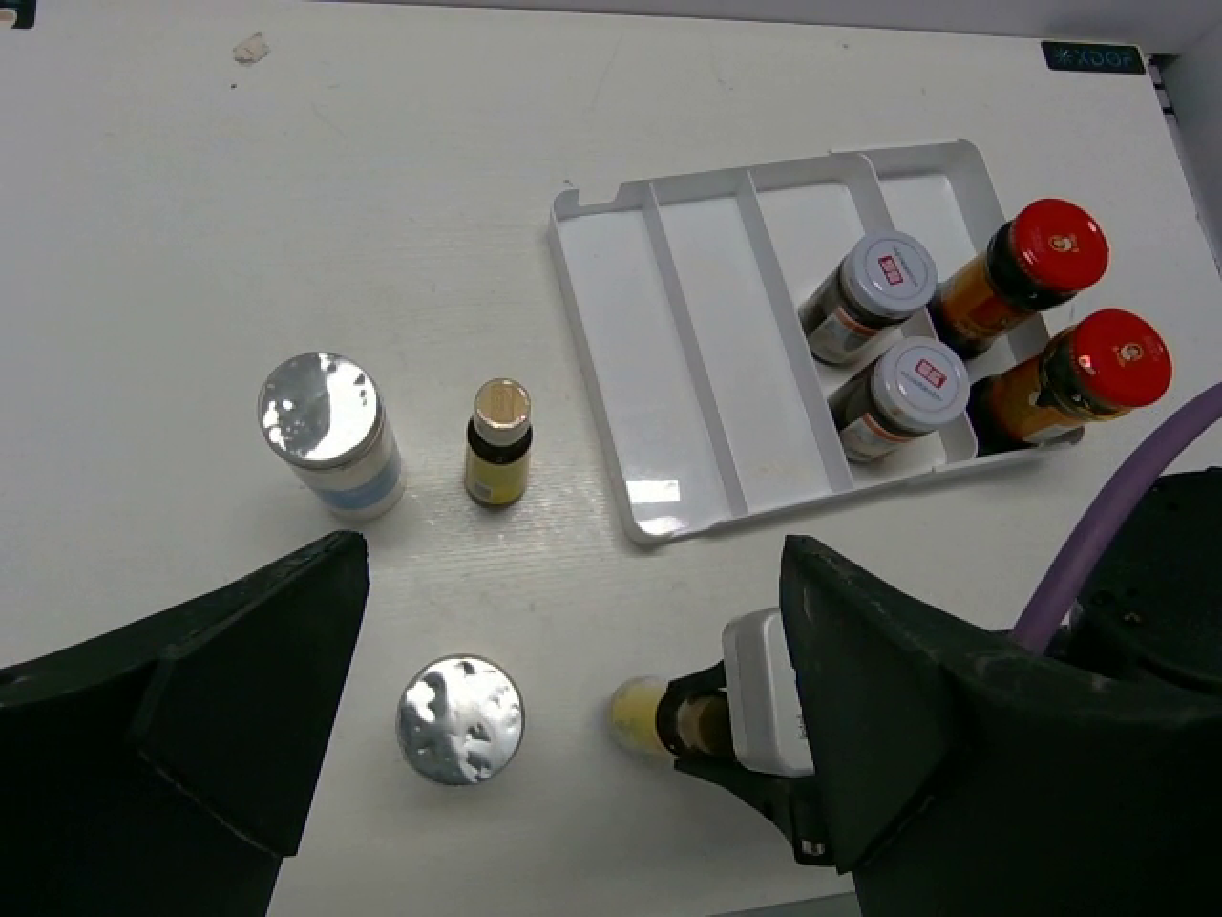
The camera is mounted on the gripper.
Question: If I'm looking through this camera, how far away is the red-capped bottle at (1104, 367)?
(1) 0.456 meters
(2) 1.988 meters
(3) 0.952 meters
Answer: 1

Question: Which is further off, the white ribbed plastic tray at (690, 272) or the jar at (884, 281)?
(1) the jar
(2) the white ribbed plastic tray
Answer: 2

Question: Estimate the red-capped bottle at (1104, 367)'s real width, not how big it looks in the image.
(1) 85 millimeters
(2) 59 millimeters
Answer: 2

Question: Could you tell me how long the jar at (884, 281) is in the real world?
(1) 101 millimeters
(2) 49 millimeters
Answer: 1

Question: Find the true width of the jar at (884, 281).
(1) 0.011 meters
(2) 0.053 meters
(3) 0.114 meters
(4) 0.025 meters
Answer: 2

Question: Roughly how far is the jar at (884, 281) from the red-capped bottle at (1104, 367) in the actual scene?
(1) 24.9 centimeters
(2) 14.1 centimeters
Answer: 2

